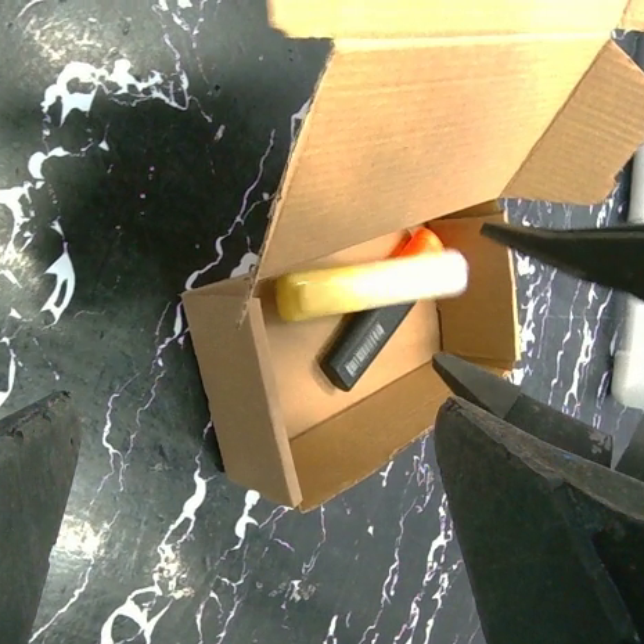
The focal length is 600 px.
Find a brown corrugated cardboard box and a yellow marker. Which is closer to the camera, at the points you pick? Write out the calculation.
Brown corrugated cardboard box: pixel (485, 103), depth ~ 23.6 cm
Yellow marker: pixel (326, 291), depth ~ 28.4 cm
Compare the depths: 23.6 < 28.4
Answer: brown corrugated cardboard box
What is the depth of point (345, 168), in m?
0.209
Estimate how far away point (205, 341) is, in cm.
26.0
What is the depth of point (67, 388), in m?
0.237
